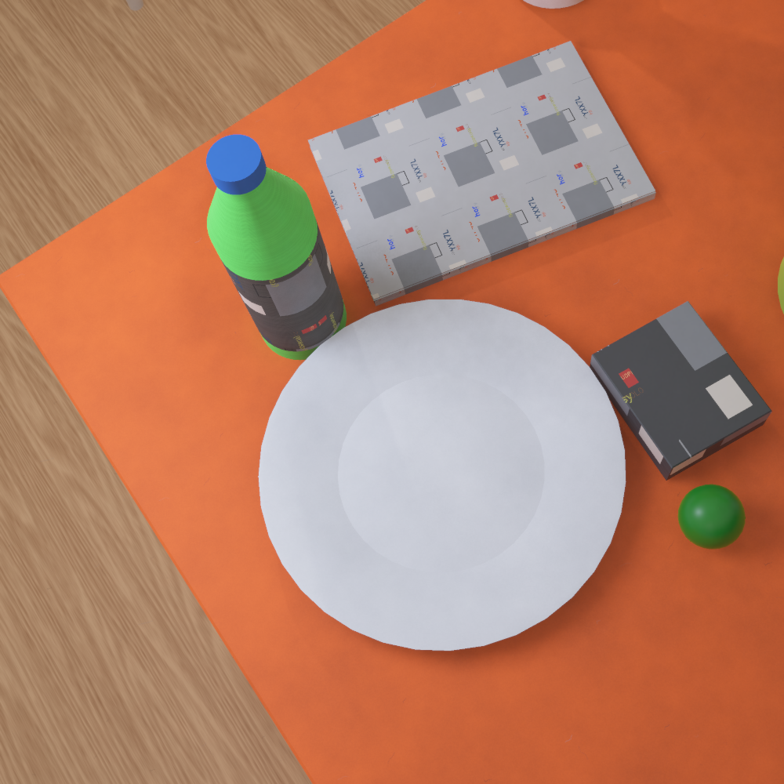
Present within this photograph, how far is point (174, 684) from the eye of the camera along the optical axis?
149.1 centimetres

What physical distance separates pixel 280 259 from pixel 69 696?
3.617ft

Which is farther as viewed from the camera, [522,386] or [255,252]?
[522,386]

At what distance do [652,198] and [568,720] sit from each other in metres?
0.367

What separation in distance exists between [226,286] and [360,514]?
202 millimetres

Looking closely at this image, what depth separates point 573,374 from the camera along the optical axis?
69.4 cm

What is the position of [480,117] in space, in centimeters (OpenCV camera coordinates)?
(6.7, -20.6, 78.4)

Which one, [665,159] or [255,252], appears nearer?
[255,252]

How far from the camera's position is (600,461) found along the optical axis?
2.203 feet

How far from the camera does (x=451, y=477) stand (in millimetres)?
689

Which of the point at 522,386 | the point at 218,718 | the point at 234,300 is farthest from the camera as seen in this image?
the point at 218,718

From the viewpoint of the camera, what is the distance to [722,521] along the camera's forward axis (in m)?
0.625

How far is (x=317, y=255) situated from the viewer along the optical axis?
0.641 m

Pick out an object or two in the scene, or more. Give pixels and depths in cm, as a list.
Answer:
- bottle (272, 249): 60.1 cm
- book (478, 172): 76.7 cm

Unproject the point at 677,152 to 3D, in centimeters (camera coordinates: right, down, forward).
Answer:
(20.9, -17.5, 76.5)

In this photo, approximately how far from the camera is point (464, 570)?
665 mm

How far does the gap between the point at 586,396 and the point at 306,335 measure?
0.190 m

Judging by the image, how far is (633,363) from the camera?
0.680m
